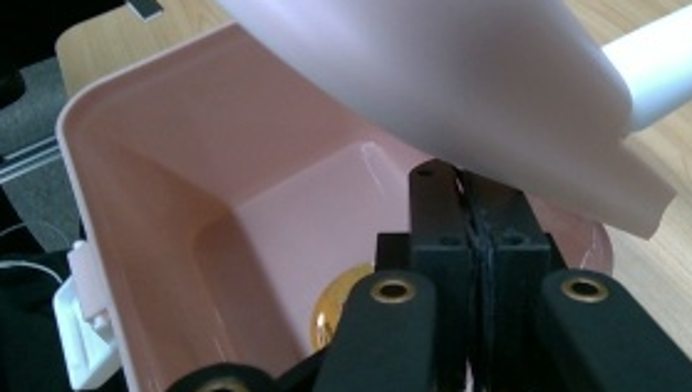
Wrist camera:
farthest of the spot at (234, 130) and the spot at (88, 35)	the spot at (88, 35)
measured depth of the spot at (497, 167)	0.083m
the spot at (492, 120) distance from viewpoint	0.077m
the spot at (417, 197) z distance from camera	0.093m
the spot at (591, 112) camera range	0.083m
